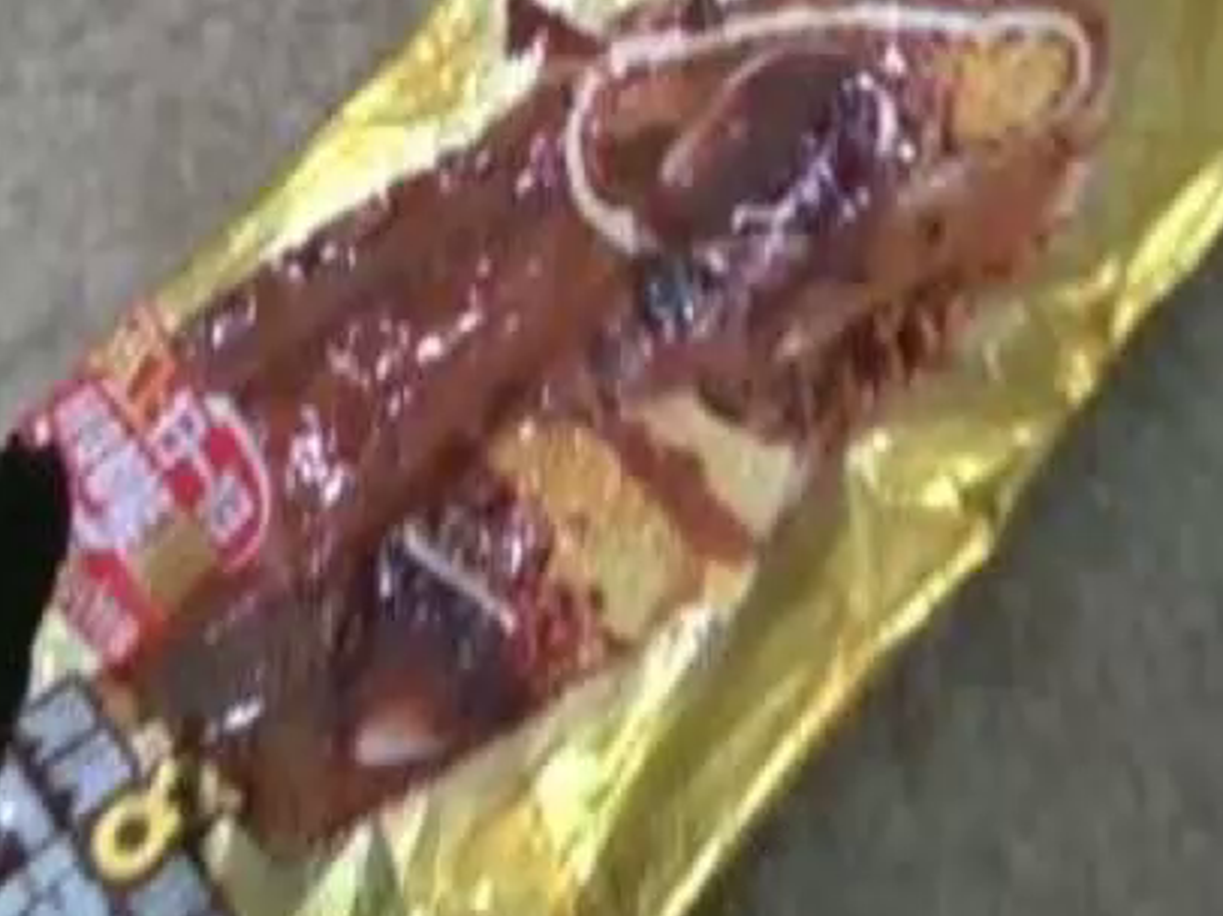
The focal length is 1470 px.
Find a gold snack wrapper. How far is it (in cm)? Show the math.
Location: (534, 474)
Endpoints: (378, 77), (966, 571)
Size in pixels = √((966 − 378)² + (571 − 77)²) = 768 px
True size ≈ 6.9 cm
Distance = focal length × true size / size in pixels = 1470 × 6.9 / 768 = 13.2 cm
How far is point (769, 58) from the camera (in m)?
0.131
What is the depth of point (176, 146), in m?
0.159
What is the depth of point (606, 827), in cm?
11.8
